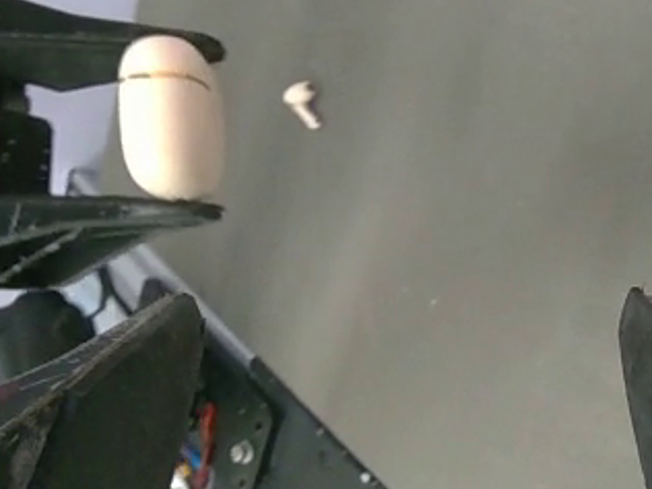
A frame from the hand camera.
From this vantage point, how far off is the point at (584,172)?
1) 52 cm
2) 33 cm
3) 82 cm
2
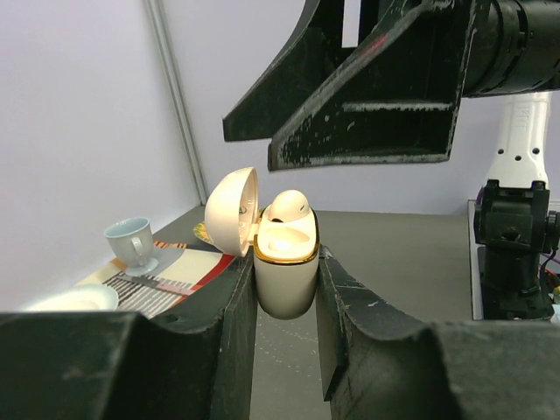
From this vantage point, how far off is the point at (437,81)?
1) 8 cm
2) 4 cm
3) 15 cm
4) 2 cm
3
